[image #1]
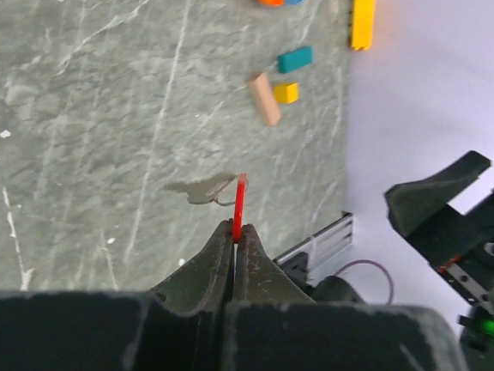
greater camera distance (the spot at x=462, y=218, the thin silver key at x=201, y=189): thin silver key at x=201, y=189
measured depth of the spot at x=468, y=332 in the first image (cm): 36.5
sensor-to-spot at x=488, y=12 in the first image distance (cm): 57.5
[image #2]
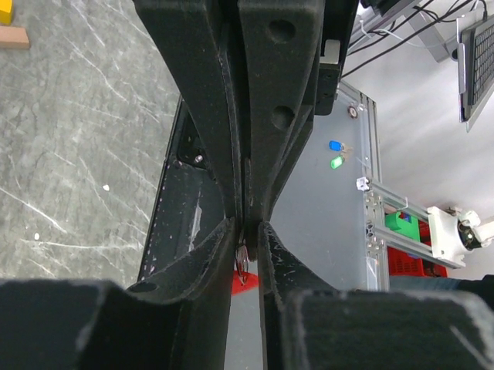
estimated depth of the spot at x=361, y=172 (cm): 86.0
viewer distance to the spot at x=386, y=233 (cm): 81.4
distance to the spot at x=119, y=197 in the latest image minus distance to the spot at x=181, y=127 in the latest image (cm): -9.0
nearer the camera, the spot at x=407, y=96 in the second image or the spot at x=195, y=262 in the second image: spot at x=195, y=262 in the second image
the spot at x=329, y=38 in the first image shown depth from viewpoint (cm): 63.4
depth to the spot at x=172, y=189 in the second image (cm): 54.3
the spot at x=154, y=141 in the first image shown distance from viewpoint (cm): 40.8
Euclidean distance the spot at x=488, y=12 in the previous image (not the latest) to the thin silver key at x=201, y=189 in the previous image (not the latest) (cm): 53.3
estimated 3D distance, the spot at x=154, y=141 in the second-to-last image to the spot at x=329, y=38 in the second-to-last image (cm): 39.1
